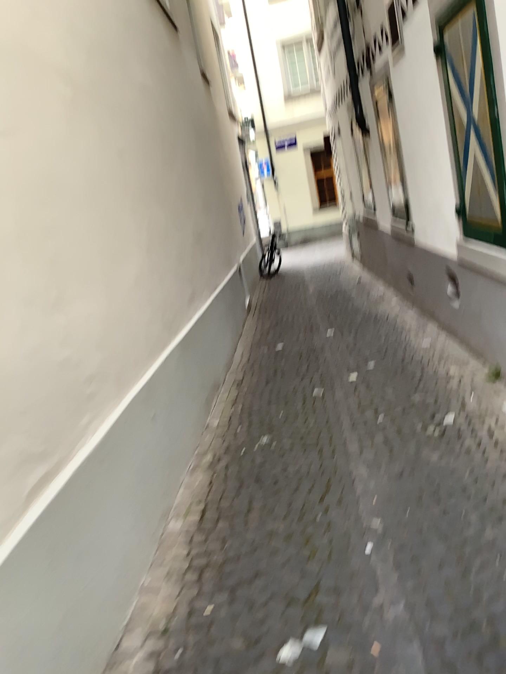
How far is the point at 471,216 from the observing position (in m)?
3.86

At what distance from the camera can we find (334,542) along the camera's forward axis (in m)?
2.51

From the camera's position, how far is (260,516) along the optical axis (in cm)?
281

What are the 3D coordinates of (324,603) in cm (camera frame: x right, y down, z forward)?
(27, 103, 215)

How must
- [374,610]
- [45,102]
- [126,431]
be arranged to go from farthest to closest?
1. [126,431]
2. [45,102]
3. [374,610]

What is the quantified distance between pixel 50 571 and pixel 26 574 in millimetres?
130

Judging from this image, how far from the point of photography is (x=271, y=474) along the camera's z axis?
10.6ft

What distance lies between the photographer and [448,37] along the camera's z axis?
143 inches

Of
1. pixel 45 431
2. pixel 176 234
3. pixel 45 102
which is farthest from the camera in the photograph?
pixel 176 234

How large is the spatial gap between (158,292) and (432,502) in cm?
205

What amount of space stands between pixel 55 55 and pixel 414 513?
8.54ft

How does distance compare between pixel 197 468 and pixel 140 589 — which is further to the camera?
pixel 197 468

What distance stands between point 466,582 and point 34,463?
1.61 m

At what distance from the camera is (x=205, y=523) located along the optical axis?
2799 mm

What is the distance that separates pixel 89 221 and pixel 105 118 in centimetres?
77

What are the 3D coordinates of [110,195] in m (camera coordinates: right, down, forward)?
(-0.76, -0.74, 2.97)

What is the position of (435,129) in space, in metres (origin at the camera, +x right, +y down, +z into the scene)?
(1.42, -1.62, 4.41)

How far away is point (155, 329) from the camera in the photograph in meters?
3.43

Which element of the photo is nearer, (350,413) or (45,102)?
(45,102)

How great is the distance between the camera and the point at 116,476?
7.74 ft

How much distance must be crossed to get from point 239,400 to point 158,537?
1.94 m

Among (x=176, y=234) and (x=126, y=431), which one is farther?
(x=176, y=234)

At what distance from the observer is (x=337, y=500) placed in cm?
285
